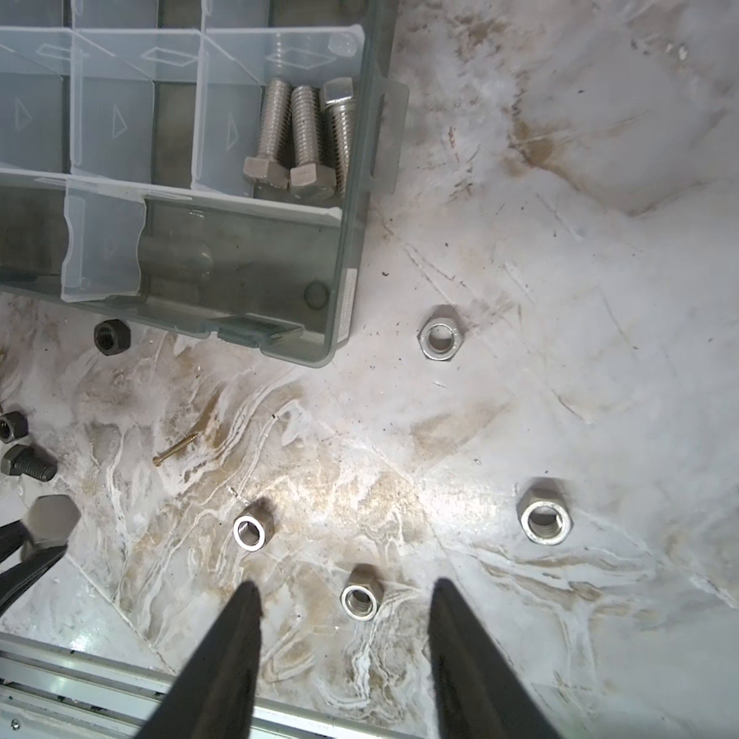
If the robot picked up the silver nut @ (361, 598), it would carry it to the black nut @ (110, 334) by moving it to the left in the frame.
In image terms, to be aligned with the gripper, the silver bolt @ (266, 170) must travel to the right.
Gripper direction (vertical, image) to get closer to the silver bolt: up.
